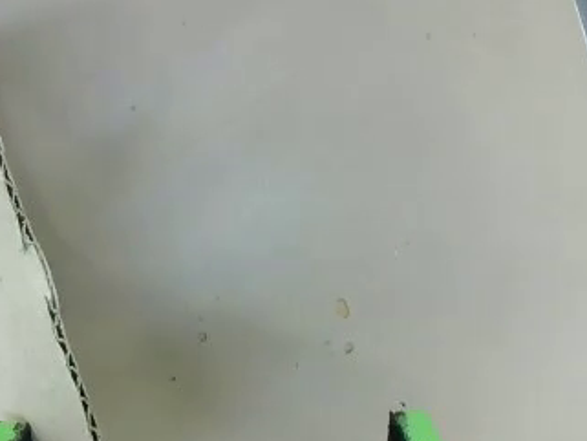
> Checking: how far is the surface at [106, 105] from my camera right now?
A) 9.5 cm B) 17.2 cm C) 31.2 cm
C
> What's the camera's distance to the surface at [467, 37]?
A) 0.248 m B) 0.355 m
B
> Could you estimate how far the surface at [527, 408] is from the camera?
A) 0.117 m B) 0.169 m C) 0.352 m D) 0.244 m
C
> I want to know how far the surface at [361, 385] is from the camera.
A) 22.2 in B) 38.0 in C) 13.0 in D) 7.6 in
C
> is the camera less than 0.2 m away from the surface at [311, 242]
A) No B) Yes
A
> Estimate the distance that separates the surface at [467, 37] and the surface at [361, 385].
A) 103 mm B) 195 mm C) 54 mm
B
